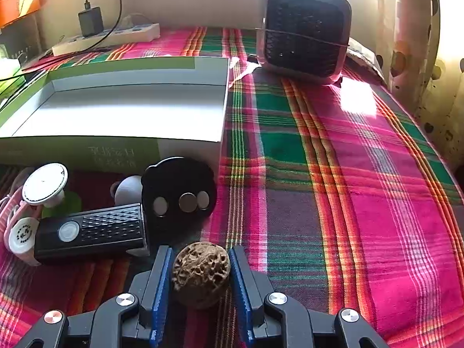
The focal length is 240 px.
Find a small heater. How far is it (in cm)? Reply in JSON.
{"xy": [303, 35], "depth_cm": 22.2}
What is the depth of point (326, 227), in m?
0.139
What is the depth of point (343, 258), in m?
0.125
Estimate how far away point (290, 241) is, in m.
0.135
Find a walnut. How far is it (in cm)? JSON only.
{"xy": [200, 275], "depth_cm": 9.9}
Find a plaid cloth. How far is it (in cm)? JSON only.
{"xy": [338, 199], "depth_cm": 15.3}
